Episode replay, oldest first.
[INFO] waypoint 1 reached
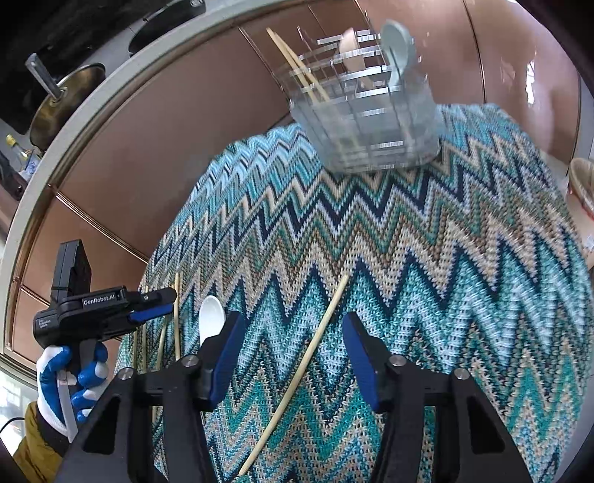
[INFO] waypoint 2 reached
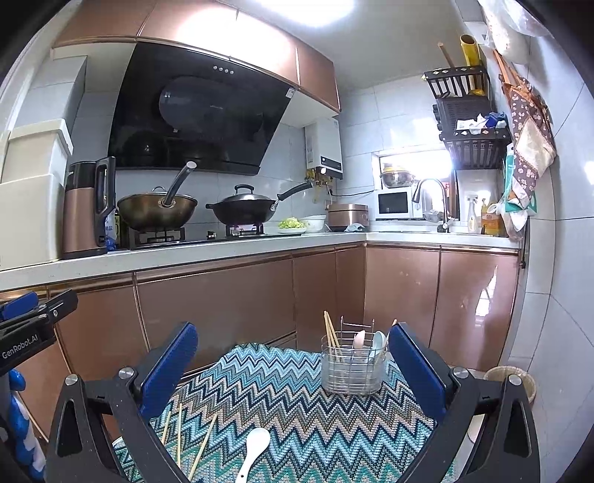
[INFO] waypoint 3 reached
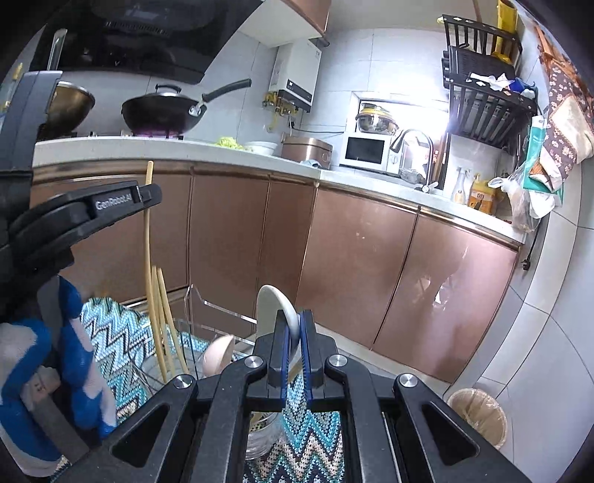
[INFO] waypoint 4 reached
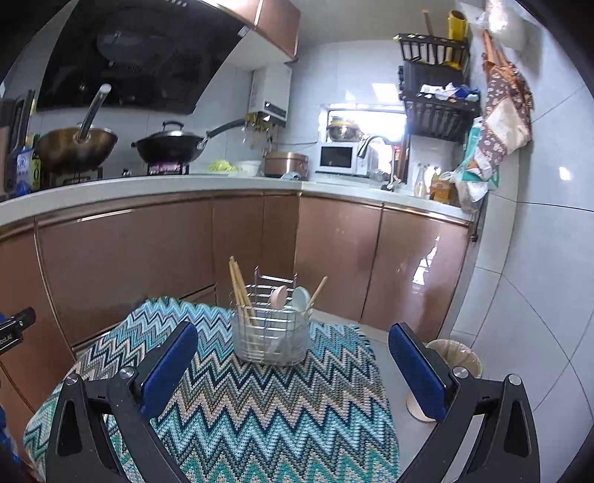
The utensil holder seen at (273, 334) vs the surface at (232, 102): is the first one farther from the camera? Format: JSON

{"result": false}

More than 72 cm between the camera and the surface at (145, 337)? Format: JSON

{"result": false}

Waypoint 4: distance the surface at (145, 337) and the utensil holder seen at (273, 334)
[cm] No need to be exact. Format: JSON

{"result_cm": 30}

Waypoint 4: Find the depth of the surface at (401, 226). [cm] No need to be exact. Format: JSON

{"result_cm": 98}

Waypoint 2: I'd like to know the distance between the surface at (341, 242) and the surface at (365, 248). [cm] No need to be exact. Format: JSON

{"result_cm": 27}

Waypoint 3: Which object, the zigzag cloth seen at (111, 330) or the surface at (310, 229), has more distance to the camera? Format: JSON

{"result": "surface at (310, 229)"}

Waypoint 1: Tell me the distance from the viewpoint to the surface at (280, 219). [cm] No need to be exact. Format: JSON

{"result_cm": 26}

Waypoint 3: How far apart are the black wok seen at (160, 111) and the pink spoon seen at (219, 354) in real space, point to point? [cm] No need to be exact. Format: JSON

{"result_cm": 72}

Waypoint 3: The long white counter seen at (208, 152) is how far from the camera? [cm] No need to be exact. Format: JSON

{"result_cm": 49}

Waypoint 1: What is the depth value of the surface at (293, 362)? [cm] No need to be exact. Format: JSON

{"result_cm": 16}

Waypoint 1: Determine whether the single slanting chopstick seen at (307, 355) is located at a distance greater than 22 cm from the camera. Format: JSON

{"result": false}

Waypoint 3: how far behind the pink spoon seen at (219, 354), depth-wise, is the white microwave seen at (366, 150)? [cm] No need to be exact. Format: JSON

{"result_cm": 112}

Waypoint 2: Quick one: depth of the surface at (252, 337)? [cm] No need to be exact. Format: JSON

{"result_cm": 75}

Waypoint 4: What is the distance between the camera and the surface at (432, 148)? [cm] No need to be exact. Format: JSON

{"result_cm": 122}

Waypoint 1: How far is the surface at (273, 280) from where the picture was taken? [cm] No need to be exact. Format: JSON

{"result_cm": 21}

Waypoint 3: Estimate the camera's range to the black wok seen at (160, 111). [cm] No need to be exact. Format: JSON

{"result_cm": 50}

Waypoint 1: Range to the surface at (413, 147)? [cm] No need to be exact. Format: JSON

{"result_cm": 18}

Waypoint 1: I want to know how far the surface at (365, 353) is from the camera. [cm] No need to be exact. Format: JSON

{"result_cm": 8}

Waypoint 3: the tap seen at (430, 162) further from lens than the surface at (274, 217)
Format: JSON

{"result": true}

